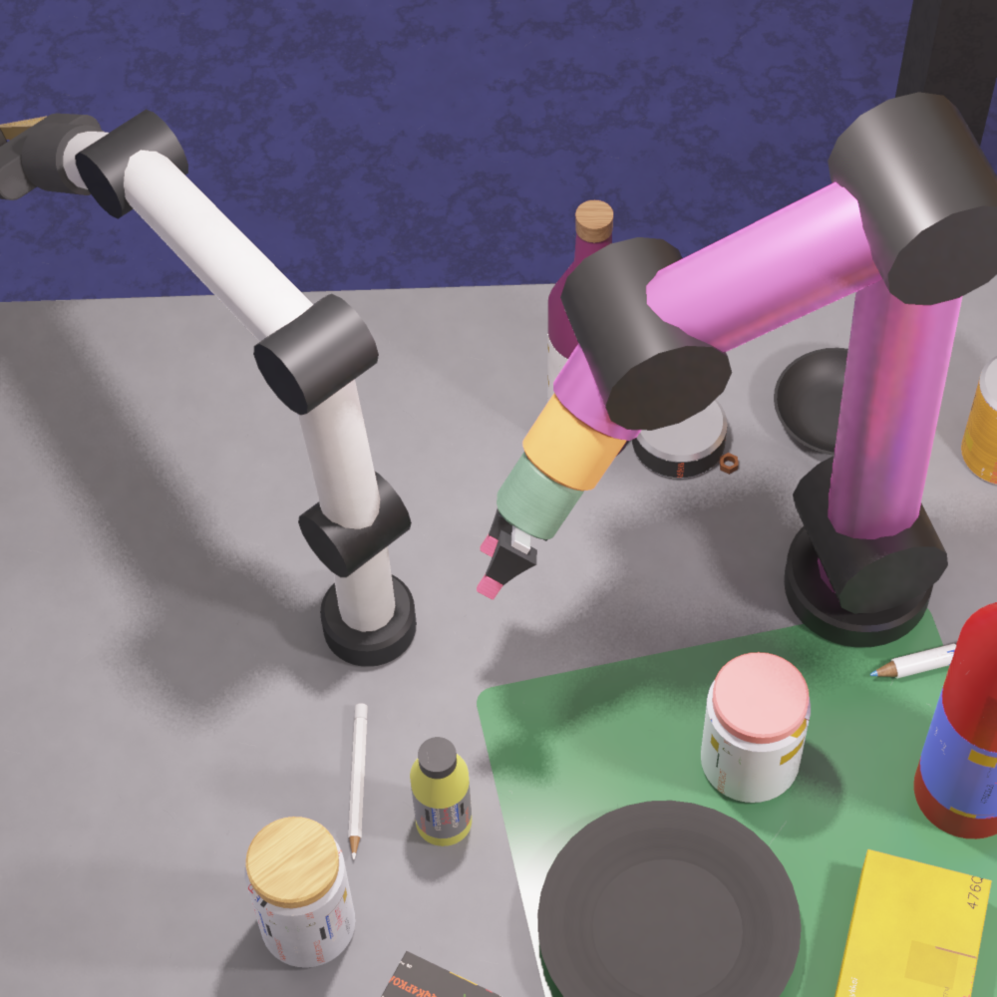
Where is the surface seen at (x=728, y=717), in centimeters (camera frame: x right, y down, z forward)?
(17.9, 17.1, 167.6)

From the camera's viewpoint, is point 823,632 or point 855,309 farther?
point 823,632

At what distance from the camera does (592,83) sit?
10.711ft

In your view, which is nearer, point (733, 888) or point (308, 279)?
point (733, 888)

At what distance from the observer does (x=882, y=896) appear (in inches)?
66.05

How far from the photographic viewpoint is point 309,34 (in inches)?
131.29

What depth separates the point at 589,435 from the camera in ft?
5.180

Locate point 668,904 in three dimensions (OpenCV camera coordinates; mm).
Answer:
(136, 324, 1714)

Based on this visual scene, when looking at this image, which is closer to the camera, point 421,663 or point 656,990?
point 656,990

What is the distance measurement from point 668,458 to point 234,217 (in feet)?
4.539

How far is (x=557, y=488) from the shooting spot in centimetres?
160.1

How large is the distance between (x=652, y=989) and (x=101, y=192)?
0.767 metres

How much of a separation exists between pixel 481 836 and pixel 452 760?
0.123 m

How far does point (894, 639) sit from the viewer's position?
1.838 meters

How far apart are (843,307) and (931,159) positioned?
64.7cm

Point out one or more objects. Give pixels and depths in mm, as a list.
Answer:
- jar (755, 727): 1671 mm
- nut (729, 459): 1947 mm

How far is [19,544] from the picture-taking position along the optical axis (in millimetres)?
1919

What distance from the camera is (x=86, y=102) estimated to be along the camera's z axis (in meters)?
3.267
